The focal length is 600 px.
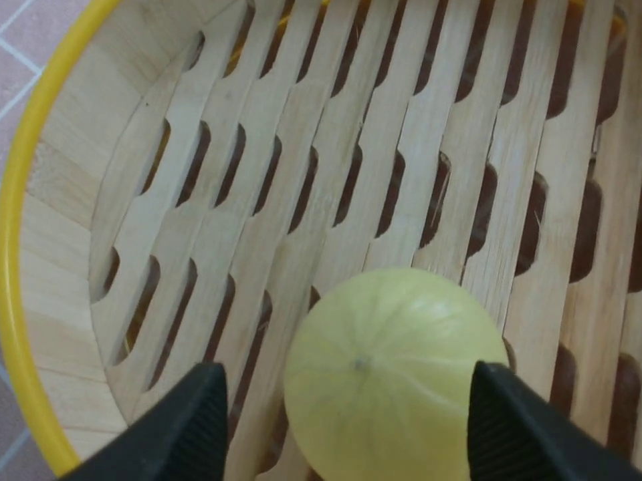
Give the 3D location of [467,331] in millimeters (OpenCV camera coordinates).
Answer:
(35, 22, 143)

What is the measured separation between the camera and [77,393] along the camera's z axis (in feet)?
0.54

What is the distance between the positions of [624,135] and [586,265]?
4.1 cm

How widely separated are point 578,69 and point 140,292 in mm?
155

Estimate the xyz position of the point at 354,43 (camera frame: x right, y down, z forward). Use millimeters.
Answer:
(12, -70, 215)

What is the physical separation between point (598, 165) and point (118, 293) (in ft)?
0.50

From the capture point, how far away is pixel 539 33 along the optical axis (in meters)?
0.20

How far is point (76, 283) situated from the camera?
7.45 inches

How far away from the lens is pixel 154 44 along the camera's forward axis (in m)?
0.21

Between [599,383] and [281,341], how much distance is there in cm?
8.6

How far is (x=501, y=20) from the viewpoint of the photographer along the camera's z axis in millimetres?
202

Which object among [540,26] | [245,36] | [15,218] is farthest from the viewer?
[245,36]

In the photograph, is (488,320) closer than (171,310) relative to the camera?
Yes

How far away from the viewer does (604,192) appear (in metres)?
0.17

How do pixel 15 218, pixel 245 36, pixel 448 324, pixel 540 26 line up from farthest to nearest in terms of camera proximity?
pixel 245 36 → pixel 540 26 → pixel 15 218 → pixel 448 324

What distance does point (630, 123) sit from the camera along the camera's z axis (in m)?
0.18

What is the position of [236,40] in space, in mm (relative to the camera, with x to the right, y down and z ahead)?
(-31, -73, 223)

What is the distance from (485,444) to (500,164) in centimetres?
10.1

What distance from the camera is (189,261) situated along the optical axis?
7.75 inches

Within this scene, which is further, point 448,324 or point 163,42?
point 163,42

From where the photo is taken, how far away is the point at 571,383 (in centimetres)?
15.7

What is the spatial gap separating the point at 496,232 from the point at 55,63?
14.2 centimetres

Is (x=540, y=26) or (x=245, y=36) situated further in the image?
(x=245, y=36)
